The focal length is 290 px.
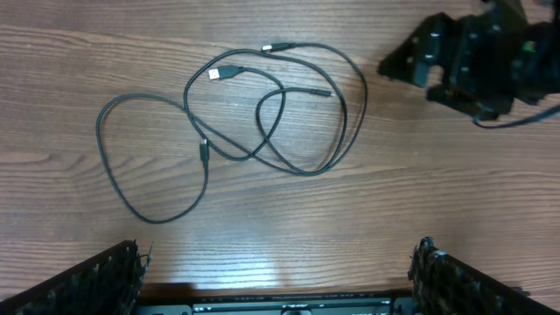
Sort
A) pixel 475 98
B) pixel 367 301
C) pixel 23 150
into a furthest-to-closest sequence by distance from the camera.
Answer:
pixel 367 301
pixel 23 150
pixel 475 98

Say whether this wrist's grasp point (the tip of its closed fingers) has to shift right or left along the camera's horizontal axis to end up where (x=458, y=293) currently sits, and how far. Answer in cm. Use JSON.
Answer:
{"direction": "right", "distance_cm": 4.8}

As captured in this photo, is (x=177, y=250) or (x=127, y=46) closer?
(x=127, y=46)

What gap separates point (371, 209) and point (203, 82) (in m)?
0.315

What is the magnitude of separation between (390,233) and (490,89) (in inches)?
10.59

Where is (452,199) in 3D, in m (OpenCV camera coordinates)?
(0.282, 0.067, 0.463)

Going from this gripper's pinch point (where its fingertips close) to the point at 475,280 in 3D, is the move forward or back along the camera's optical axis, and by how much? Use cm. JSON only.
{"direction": "back", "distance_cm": 2.6}

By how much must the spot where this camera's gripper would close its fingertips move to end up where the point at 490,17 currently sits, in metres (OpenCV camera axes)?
(0.207, -0.172, 0.182)

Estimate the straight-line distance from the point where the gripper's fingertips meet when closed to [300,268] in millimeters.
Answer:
371

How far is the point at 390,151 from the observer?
441 millimetres

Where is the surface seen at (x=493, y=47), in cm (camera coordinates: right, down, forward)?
(18.8, -9.8, 24.9)

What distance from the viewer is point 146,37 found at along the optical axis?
1.243 feet

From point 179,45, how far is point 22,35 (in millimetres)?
193

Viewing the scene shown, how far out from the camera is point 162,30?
14.99 inches

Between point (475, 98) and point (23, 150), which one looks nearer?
point (475, 98)

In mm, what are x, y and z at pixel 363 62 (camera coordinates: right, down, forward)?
(123, -143, 423)

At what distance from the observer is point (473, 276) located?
7.1 cm

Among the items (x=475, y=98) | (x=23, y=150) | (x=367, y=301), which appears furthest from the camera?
(x=367, y=301)

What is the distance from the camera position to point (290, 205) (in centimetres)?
42.7

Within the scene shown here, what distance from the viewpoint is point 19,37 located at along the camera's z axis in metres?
0.359

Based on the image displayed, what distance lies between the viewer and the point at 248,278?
42.9 centimetres

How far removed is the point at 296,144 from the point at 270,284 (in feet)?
0.714

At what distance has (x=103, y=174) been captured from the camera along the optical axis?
0.387 metres

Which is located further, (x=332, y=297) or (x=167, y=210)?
(x=332, y=297)

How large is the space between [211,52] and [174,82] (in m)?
0.065

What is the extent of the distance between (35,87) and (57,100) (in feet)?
0.096

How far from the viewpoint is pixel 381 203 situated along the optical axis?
44.7cm
